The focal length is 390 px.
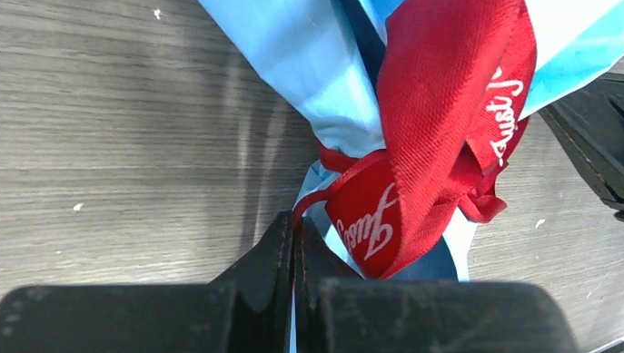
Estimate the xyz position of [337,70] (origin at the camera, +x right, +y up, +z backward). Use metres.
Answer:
(0.007, 0.028, -0.102)

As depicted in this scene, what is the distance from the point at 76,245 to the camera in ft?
0.462

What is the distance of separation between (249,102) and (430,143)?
91 mm

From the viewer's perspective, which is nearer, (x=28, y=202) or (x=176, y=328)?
(x=176, y=328)

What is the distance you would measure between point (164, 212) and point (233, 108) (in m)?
0.050

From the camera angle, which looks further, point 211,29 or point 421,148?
point 211,29

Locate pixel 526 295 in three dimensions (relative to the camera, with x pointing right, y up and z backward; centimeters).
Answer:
(1.9, -1.0, -3.5)

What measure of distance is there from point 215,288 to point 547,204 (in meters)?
0.333

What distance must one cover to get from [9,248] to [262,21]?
4.57 inches

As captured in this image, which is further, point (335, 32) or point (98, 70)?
point (98, 70)

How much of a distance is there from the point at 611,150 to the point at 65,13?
0.788 ft

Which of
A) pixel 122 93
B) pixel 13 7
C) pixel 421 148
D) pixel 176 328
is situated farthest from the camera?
pixel 122 93

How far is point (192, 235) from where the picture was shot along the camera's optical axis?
163 mm

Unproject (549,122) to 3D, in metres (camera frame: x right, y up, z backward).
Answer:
(0.131, 0.030, -0.220)

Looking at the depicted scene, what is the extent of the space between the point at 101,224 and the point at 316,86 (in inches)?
3.84

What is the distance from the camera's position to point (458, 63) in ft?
0.258

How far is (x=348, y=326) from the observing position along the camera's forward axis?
0.105ft

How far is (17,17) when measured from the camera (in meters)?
0.110

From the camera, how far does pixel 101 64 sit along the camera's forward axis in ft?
0.408

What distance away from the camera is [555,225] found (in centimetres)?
32.7

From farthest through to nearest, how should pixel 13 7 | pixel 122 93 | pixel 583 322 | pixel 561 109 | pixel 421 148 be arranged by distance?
pixel 583 322, pixel 561 109, pixel 122 93, pixel 13 7, pixel 421 148

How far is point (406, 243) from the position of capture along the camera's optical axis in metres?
0.095

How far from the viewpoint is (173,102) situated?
14.0cm
